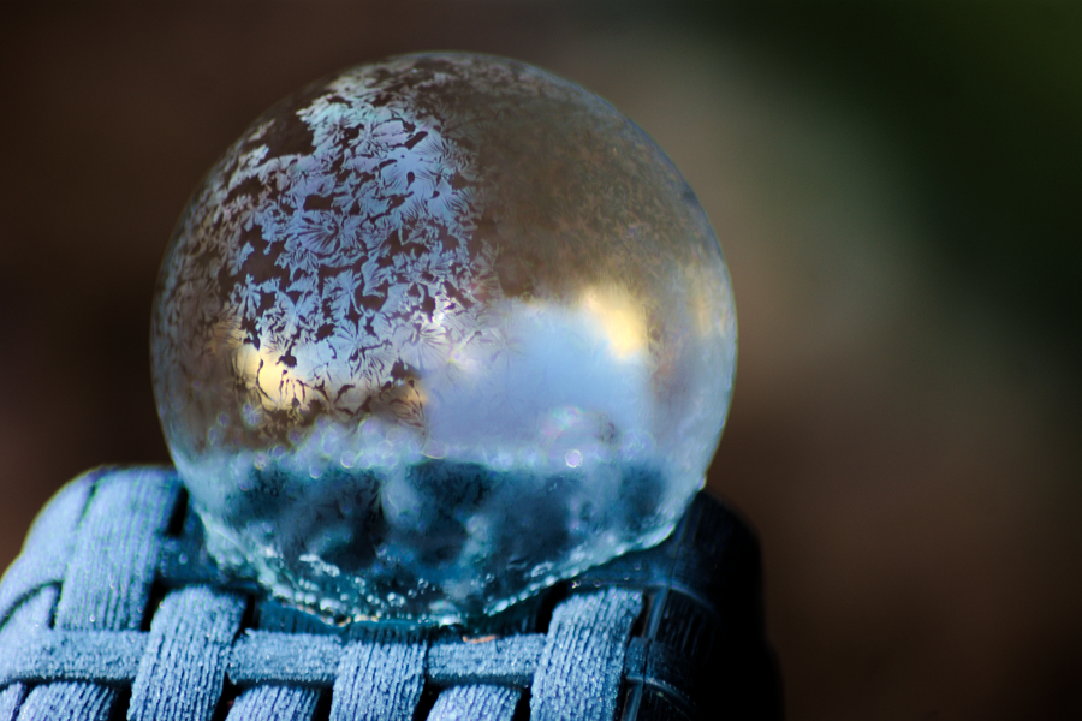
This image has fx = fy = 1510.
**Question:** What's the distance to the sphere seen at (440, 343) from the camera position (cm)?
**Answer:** 13.6 cm from the camera.

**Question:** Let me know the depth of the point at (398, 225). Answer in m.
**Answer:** About 0.137 m.

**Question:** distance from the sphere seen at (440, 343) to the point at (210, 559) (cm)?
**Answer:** roughly 4.2 cm

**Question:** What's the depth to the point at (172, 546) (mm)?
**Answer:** Roughly 163 mm.

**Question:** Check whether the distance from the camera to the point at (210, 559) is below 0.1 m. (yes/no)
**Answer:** No

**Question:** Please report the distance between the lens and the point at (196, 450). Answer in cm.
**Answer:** About 14.7 cm from the camera.

